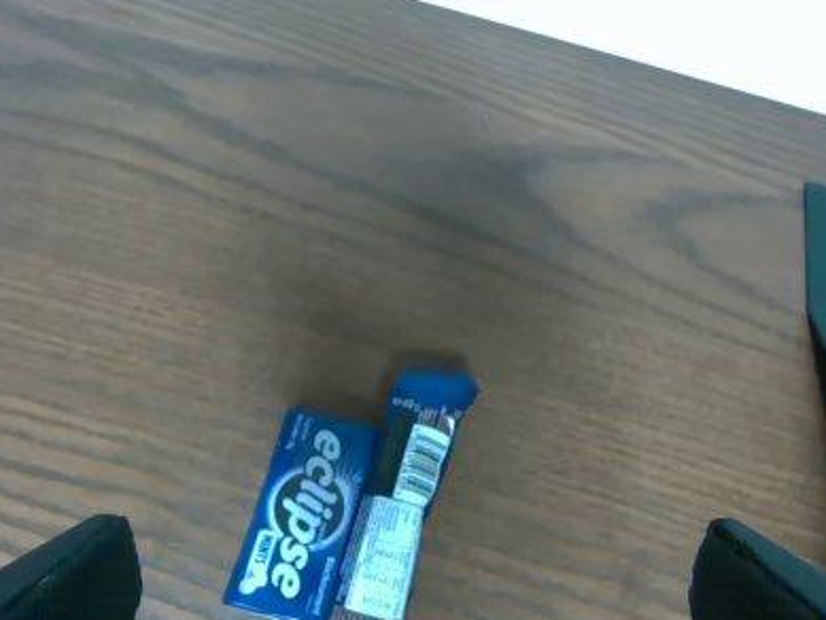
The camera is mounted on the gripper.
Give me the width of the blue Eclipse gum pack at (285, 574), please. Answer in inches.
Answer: about 1.4 inches
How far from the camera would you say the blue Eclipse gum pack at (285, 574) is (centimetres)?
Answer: about 24.9 centimetres
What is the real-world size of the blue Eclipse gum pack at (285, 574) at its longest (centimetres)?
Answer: about 7.4 centimetres
